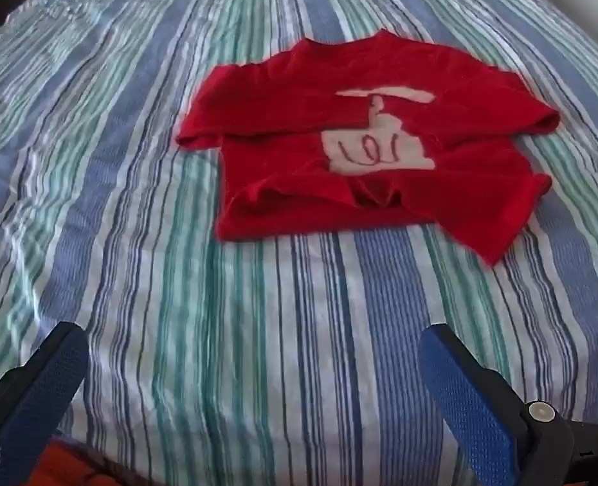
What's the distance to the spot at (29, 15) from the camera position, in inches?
38.6 inches

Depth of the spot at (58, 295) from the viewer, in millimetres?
349 millimetres

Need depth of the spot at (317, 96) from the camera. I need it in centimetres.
48.6 centimetres

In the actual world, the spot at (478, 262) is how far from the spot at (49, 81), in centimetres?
77.0 centimetres

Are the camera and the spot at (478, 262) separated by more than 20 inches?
nope

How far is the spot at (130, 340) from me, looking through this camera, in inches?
12.7 inches

